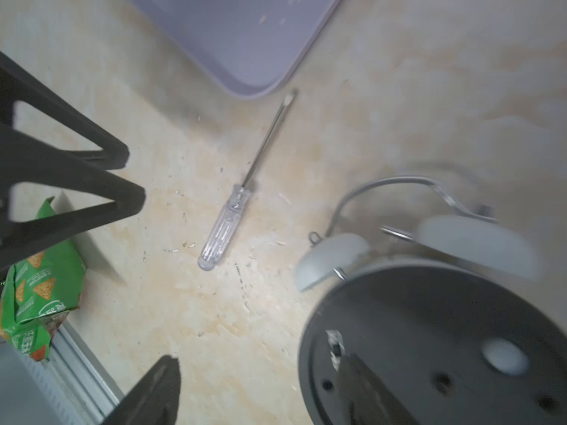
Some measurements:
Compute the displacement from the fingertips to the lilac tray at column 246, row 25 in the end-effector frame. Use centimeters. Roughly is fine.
left by 1 cm, up by 12 cm and forward by 15 cm
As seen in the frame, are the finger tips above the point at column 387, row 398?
yes
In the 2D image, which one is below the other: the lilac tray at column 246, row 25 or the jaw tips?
the jaw tips
